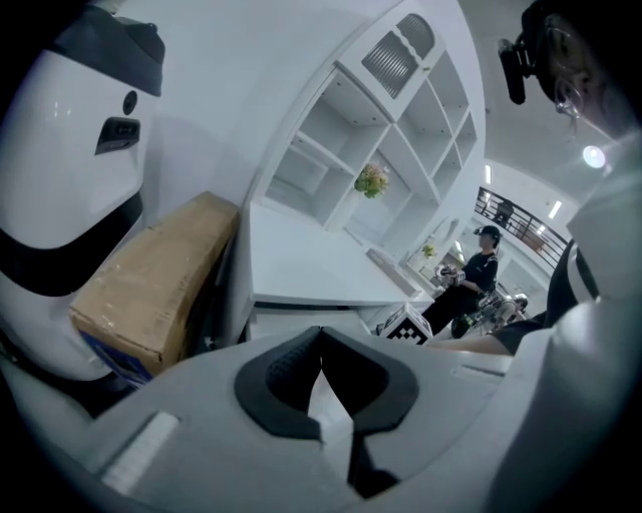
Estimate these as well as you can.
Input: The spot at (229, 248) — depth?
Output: Looks like 0.668m.
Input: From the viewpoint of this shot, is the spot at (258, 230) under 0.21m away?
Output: No
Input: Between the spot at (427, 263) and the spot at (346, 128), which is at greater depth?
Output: The more distant is the spot at (427, 263).
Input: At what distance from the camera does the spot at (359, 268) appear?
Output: Roughly 0.487m from the viewpoint.
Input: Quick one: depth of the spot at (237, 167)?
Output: Depth: 0.563m.
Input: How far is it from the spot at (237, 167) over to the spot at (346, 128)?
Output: Around 0.551m, point to point.
